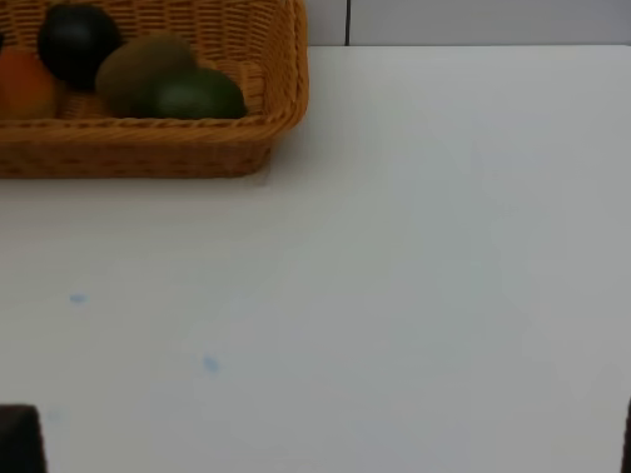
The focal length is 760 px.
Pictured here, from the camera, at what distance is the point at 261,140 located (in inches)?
19.74

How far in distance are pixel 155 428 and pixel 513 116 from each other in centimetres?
37.6

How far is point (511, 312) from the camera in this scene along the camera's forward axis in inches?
18.84

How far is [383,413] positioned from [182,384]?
0.116 meters

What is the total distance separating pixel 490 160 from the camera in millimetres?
579

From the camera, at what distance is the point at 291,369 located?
44.6 centimetres

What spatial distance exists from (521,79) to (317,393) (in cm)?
35.8

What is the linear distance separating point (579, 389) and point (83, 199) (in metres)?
0.350

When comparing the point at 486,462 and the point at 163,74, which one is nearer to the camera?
the point at 486,462

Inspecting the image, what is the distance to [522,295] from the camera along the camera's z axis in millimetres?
488

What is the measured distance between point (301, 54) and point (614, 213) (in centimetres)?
25.2

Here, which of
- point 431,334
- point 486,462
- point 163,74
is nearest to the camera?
point 486,462

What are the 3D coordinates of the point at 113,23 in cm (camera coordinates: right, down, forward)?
(-15.8, -16.6, 60.0)

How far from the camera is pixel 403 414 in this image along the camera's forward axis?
0.426 m

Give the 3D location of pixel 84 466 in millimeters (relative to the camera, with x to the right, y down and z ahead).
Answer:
(-121, 121, 402)

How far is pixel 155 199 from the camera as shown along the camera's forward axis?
1.780 feet

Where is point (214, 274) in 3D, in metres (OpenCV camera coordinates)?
(-0.066, 0.025, 0.495)

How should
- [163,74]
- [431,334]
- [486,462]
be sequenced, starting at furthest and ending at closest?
[163,74] → [431,334] → [486,462]

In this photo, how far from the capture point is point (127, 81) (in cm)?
55.1

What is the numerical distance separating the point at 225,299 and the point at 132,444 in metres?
0.109

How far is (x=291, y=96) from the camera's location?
525 millimetres

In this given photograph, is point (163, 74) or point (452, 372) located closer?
point (452, 372)

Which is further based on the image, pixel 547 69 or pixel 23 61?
pixel 547 69
